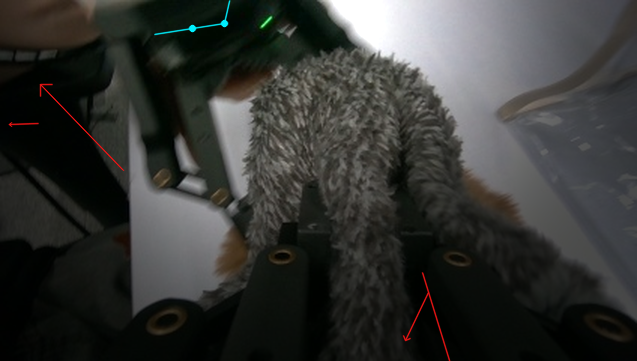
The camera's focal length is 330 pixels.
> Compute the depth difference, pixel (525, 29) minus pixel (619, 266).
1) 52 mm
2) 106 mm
2)
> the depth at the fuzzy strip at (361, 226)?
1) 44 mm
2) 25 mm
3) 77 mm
3)
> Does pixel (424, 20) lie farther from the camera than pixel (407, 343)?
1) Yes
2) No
1)
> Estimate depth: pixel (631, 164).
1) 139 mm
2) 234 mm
2)
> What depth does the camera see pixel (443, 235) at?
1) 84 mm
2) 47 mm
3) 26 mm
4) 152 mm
1)
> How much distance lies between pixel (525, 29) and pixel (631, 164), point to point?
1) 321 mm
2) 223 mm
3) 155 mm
3)
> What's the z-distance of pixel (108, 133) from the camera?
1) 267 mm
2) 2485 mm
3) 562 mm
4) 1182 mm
4)
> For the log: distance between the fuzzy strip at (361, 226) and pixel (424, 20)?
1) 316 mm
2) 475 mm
1)
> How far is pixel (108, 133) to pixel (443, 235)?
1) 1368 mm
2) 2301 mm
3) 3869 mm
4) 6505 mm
1)
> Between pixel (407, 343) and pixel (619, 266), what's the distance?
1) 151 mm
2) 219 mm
2)
